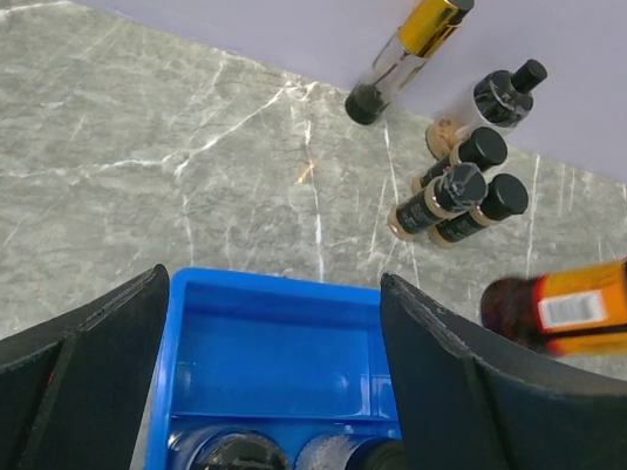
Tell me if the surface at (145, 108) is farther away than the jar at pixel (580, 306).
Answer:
Yes
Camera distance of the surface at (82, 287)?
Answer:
About 13.8 inches
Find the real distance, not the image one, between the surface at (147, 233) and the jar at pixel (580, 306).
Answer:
About 12.8 inches
